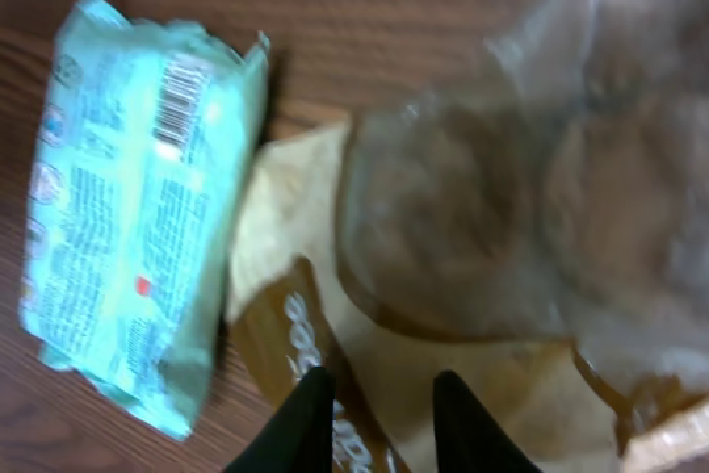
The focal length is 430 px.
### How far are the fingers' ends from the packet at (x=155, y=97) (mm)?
Roughly 105 millimeters.

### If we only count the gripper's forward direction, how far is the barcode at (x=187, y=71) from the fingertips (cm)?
Roughly 5.5 centimeters.

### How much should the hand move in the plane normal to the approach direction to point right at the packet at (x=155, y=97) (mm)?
Left by 69 millimeters; up by 56 millimeters.

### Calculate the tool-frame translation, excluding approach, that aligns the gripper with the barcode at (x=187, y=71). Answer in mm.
Left by 59 millimeters; up by 63 millimeters.

